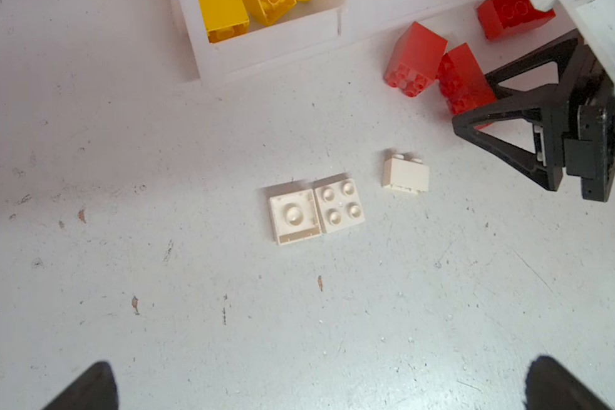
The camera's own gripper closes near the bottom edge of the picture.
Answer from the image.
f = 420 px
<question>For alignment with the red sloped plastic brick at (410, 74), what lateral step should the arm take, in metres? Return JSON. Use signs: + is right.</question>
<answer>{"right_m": 0.078}</answer>
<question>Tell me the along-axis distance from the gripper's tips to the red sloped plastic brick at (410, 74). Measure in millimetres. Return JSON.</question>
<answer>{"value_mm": 258}</answer>
